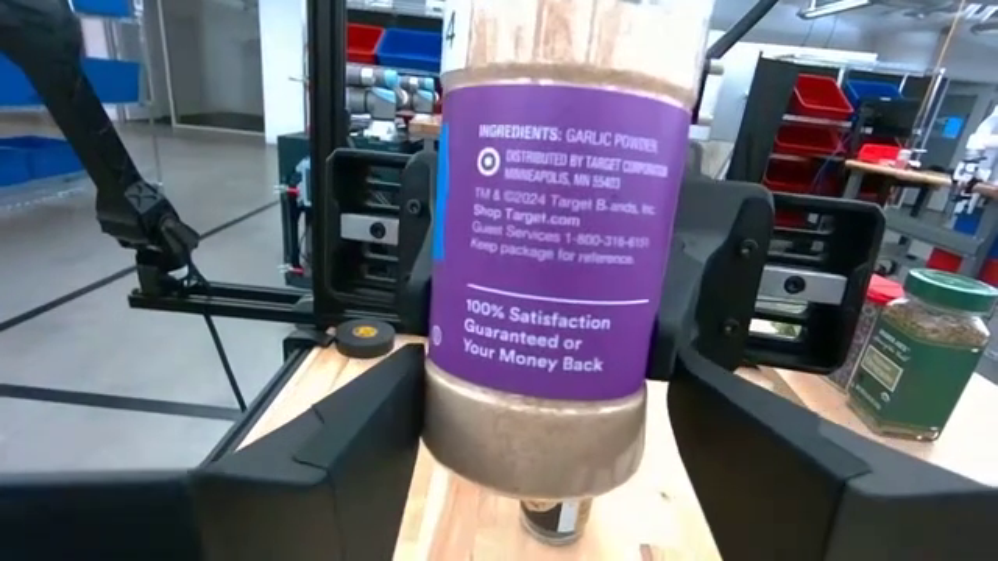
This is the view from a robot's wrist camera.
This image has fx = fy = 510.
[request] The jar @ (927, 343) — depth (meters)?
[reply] Maybe 0.309 m.
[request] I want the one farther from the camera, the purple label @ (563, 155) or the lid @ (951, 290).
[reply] The lid is the farther one.
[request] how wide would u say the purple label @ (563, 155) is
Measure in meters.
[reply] It measures about 0.041 m.
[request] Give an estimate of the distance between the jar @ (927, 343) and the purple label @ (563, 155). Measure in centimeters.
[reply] They're about 34.8 cm apart.
